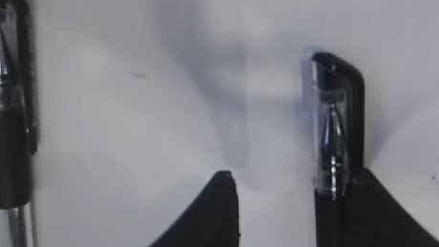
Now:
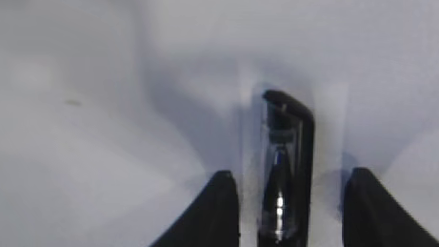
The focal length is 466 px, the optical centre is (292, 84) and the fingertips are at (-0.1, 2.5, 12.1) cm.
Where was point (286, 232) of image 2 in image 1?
[340, 189]
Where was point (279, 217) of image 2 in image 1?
[333, 175]
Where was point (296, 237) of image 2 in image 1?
[349, 196]
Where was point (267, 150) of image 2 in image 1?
[318, 111]
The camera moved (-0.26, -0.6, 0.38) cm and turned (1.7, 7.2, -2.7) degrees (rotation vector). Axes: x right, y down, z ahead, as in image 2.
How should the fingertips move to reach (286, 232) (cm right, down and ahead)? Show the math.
Match in image 1: (340, 189)
Lens distortion: small
Corrected for the turn = (340, 189) rotated by (-1.7, -7.2, 2.7) degrees = (276, 204)
Shift in y = 204 - 232 = -28 px
Pixels from centre = 204 - 84 = 120 px
Depth = (focal length × move down - pixels from centre × move ahead) / shift = (466 × (-0.6) - 120 × 0.38) / (-28) = (-279.6 - 45.6) / (-28) = -325.2 / (-28) = 11.6 cm
Right of the camera = (x - centre x) × depth / focal length = (286 - 292) × 11.6 / 466 = -0.1 cm
Down from the camera = (y - centre y) × depth / focal length = (232 - 84) × 11.6 / 466 = 3.7 cm
From the fingertips = (right, down, depth) - fingertips = (-0.1, 3.7, 11.6) - (-0.1, 2.5, 12.1) = (0.0, 1.2, -0.5) cm
Between the fingers? yes
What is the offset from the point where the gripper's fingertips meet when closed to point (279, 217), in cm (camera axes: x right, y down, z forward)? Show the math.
Match in image 1: (333, 175)
Lens distortion: small
Corrected for the turn = (333, 175) rotated by (-1.7, -7.2, 2.7) degrees = (270, 190)
Shift in y = 190 - 217 = -27 px
Pixels from centre = 190 - 84 = 106 px
Depth = (focal length × move down - pixels from centre × move ahead) / shift = (466 × (-0.6) - 106 × 0.38) / (-27) = (-279.6 - 40.28) / (-27) = -319.88 / (-27) = 11.8 cm
Right of the camera = (x - centre x) × depth / focal length = (279 - 292) × 11.8 / 466 = -0.3 cm
Down from the camera = (y - centre y) × depth / focal length = (217 - 84) × 11.8 / 466 = 3.4 cm
From the fingertips = (right, down, depth) - fingertips = (-0.3, 3.4, 11.8) - (-0.1, 2.5, 12.1) = (-0.2, 0.9, -0.3) cm
Between the fingers? yes
